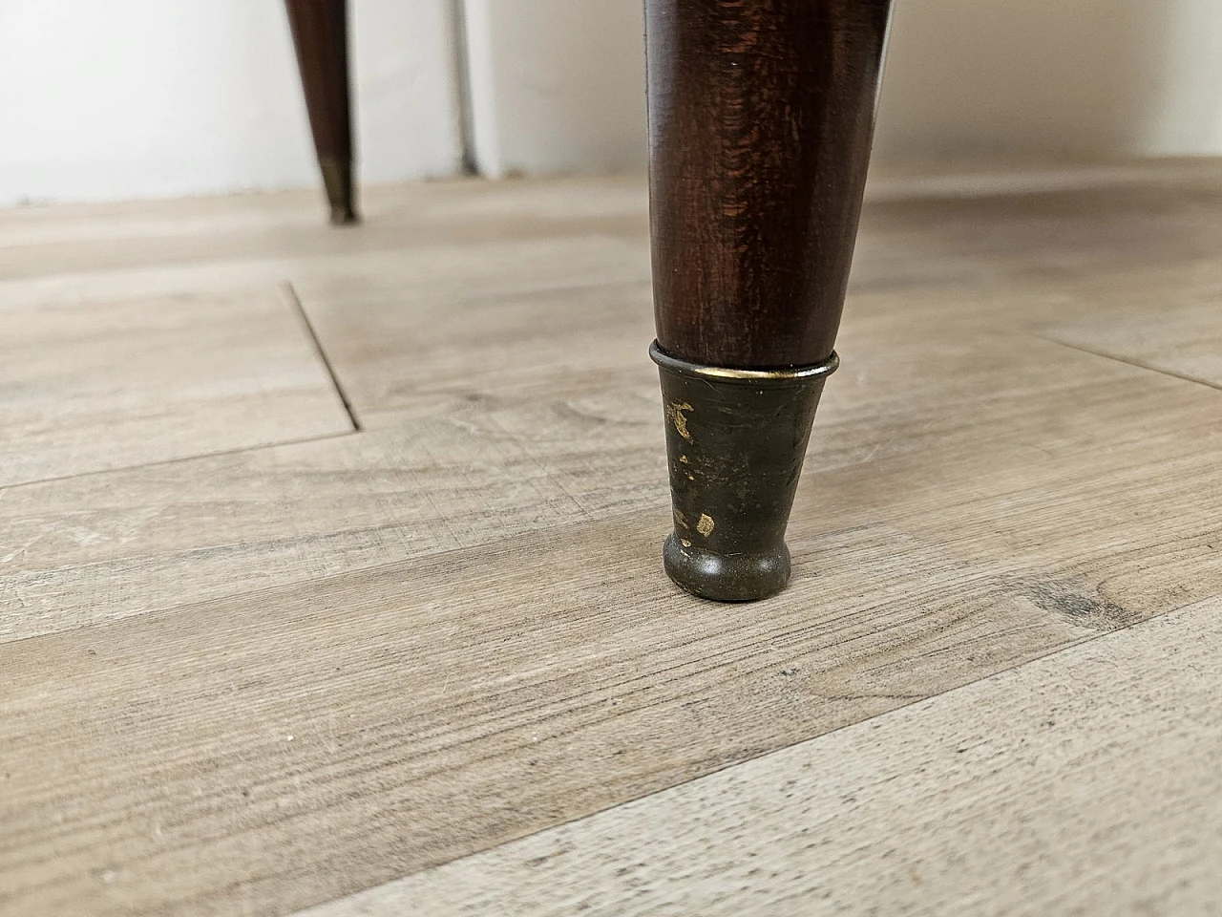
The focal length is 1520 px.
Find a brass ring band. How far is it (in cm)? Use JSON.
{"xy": [745, 373], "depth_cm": 21.2}
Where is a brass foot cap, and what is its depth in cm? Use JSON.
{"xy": [726, 571], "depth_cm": 23.4}
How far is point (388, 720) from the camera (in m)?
0.21
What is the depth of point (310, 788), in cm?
19.9
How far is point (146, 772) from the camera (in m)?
0.20
